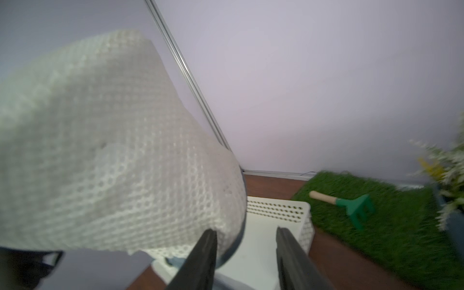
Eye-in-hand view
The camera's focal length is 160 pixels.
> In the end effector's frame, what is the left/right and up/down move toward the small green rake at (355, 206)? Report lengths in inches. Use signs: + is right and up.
(9.9, -7.1)
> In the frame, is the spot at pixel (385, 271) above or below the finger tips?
below
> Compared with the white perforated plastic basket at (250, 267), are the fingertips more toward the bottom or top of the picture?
top
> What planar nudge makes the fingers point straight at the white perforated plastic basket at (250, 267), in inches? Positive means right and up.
(1.0, -14.1)
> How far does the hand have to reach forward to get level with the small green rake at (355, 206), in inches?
8.0
